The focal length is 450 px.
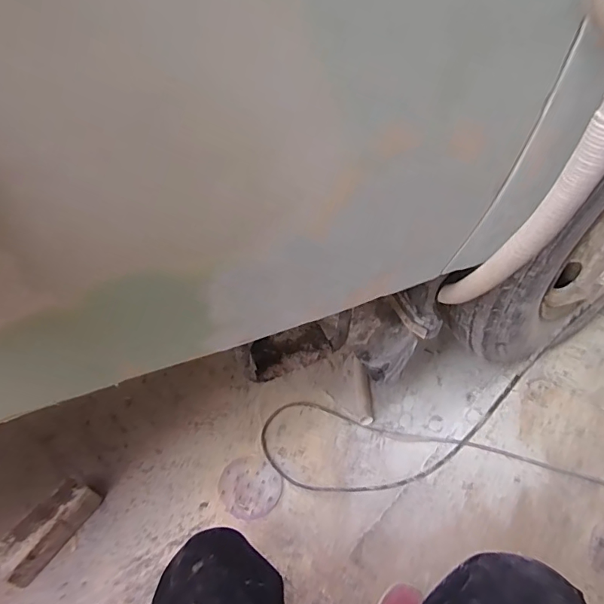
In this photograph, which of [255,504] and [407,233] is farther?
[255,504]

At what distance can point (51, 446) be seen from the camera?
1.134 meters

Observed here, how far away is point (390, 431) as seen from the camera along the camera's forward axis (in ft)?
3.430

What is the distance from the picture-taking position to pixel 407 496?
0.943 metres

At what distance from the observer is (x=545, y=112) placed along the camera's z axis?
0.443 m

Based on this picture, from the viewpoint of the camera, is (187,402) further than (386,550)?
Yes

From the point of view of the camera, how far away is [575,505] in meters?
0.940

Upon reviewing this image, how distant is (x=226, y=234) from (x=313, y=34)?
6.83 inches

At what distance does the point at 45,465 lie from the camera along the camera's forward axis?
1108 millimetres

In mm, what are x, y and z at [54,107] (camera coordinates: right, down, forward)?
(-168, -132, 306)

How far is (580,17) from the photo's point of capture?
374 mm

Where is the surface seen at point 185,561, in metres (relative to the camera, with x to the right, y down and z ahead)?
(-0.179, 0.399, 0.682)

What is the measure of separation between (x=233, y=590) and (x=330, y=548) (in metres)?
0.319

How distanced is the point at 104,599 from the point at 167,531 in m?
0.165

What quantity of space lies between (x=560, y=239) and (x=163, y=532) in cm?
95.4

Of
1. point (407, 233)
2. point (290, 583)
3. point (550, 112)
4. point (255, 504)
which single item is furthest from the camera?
point (255, 504)

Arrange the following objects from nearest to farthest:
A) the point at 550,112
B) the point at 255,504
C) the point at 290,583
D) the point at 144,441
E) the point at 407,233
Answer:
the point at 550,112
the point at 407,233
the point at 290,583
the point at 255,504
the point at 144,441

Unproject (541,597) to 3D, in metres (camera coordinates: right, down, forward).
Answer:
(0.218, 0.270, 0.412)

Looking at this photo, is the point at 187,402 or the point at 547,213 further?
the point at 187,402

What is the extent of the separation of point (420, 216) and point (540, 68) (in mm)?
168

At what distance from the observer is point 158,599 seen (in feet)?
2.175

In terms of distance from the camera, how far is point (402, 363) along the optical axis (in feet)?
2.924

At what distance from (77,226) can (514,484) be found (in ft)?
3.207
